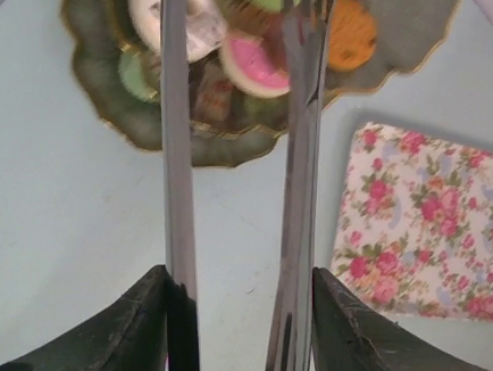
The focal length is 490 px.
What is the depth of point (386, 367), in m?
0.076
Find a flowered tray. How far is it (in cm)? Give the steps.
Location: (440, 197)
Edges: (417, 314), (449, 143)
Span in the image = √((449 - 417)² + (314 - 143)²) = 174 px
Real span ≈ 21.5 cm
Distance from the camera = focal length · real span / span in the image = 490 · 21.5 / 174 = 60.5 cm
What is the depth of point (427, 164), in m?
0.594
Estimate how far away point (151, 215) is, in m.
0.478
